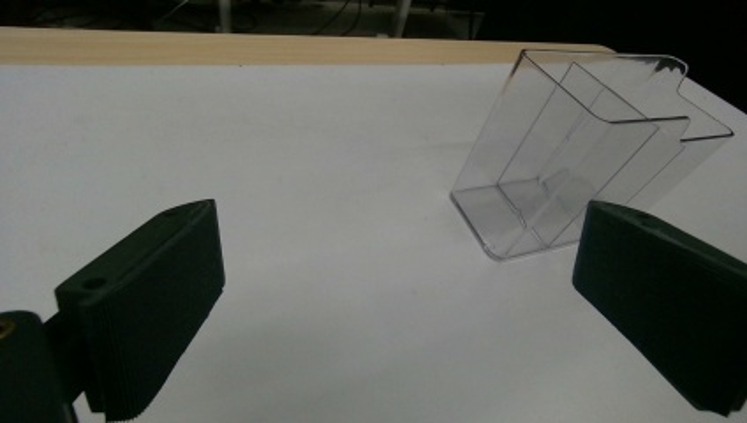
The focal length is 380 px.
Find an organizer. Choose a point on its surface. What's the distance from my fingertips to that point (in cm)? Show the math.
Where the fingertips would meet: at (406, 237), depth ≈ 11.4 cm
Organizer: at (594, 133), depth ≈ 16.2 cm
Ahead = object depth - fingertip depth = 16.2 - 11.4 = 4.8 cm
Right of the fingertips ≈ 8.4 cm
Down from the fingertips ≈ -4.1 cm
Distance = √(ahead² + right² + down²) = √(4.8² + 8.4² + (-4.1)²) = 10.5 cm
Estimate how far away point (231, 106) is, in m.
0.27
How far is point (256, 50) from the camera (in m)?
0.37
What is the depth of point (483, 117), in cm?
33.5
